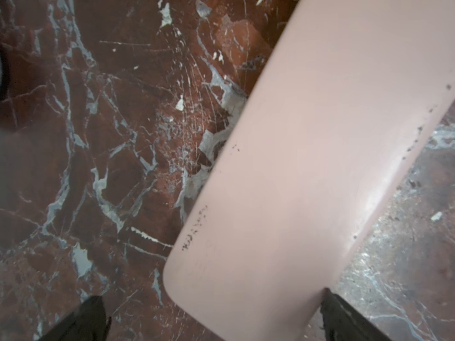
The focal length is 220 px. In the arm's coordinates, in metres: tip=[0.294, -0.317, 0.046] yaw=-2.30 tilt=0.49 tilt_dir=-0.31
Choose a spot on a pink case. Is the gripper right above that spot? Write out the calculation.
Pink case: pixel (375, 57)
Where the gripper would land: (215, 301)
Gap right in the picture ≈ 0.063 m
Gap up in the picture ≈ 0.095 m
Picture right, in the arm's axes = (cos(yaw), sin(yaw)) = (cos(-2.30), sin(-2.30)) = (-0.666, -0.746)
Picture up, in the arm's axes = (-sin(yaw), cos(yaw)) = (0.746, -0.666)
Move = gap right × picture right + gap up × picture up = 0.063 × (-0.666, -0.746) + 0.095 × (0.746, -0.666) = (0.029, -0.110) m
Target = tip + move = (0.294, -0.317) + (0.029, -0.110) = (0.323, -0.427) m
Distance to move = √(0.029² + (-0.110)²) = 0.114 m
Lined up (within 0.02 m)? 0.114 ≥ 0.02, so no
